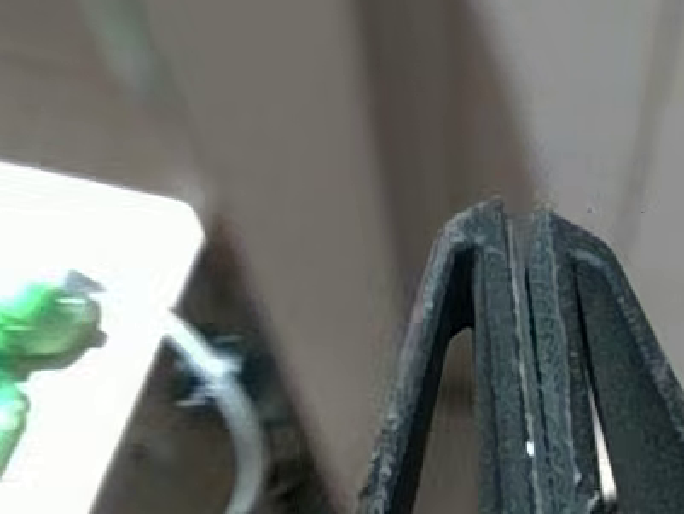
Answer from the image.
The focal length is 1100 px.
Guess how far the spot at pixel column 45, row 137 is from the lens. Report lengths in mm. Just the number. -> 505
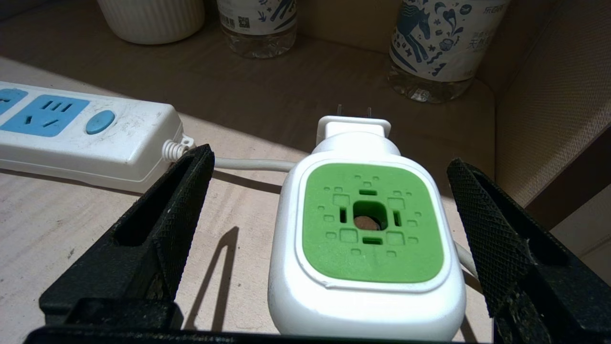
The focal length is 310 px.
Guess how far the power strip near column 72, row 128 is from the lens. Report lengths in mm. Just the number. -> 180
